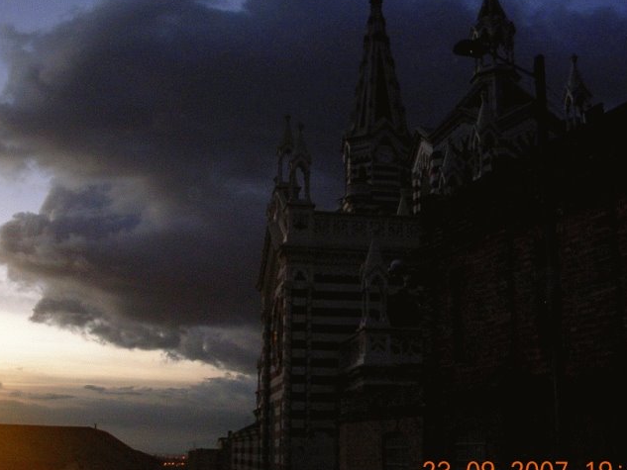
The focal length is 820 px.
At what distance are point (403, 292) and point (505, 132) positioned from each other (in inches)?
592

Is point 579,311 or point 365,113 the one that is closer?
point 579,311

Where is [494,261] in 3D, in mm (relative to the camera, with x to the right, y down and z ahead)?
(4021, 593, 18151)

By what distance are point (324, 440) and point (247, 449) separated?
1370cm

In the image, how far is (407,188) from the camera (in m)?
44.1

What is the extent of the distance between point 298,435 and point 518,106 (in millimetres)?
22562

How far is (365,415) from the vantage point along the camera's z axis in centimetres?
2478

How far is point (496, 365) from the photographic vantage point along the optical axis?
1762 centimetres

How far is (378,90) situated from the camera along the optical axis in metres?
44.8

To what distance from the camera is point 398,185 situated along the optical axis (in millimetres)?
43693

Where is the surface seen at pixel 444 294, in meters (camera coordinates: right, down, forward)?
(3.18, 1.45, 19.89)

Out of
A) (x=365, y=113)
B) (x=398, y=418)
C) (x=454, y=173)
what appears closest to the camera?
(x=398, y=418)

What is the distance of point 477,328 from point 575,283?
3381 millimetres

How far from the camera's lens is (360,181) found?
4368 centimetres

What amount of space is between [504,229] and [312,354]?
16274 mm

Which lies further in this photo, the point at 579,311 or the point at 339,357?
the point at 339,357

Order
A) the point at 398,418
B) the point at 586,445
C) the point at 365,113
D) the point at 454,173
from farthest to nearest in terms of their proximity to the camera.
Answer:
the point at 365,113
the point at 454,173
the point at 398,418
the point at 586,445

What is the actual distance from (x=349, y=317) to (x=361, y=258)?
247 centimetres

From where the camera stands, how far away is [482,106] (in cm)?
2941

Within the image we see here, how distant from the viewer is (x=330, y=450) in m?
31.4

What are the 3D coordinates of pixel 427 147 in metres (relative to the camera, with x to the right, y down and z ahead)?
(6.52, -4.99, 46.84)

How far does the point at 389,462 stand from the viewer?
2282 cm

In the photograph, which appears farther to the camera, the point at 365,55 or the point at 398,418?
the point at 365,55
